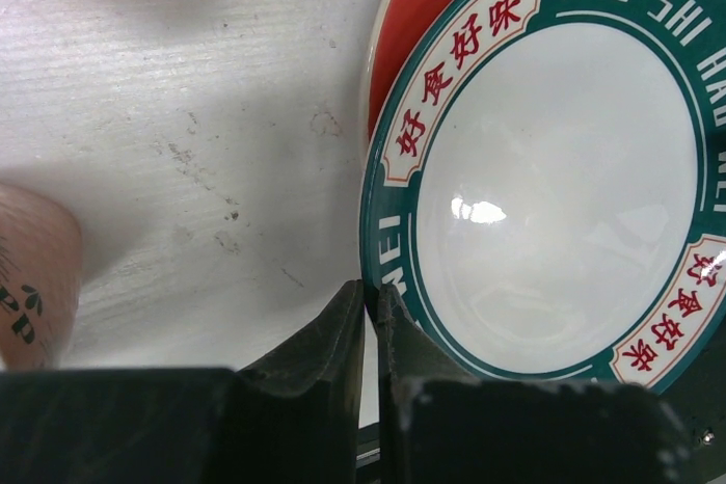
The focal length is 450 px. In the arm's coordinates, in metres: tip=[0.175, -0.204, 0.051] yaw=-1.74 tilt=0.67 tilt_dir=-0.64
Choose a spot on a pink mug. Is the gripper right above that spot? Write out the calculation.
Pink mug: pixel (16, 234)
Going straight down, the gripper lands at: (341, 251)
Error right in the picture ≈ -0.091 m
Error up in the picture ≈ 0.031 m
Picture right, in the arm's axes = (cos(yaw), sin(yaw)) = (cos(-1.74), sin(-1.74)) = (-0.168, -0.986)
Picture up, in the arm's axes = (-sin(yaw), cos(yaw)) = (0.986, -0.168)
Move = error right × picture right + error up × picture up = -0.091 × (-0.168, -0.986) + 0.031 × (0.986, -0.168) = (0.046, 0.085) m
Goal = tip + move = (0.175, -0.204) + (0.046, 0.085) = (0.221, -0.119) m
Distance to move = √(0.046² + 0.085²) = 0.097 m
Lined up (within 0.02 m)? 0.097 ≥ 0.02, so no
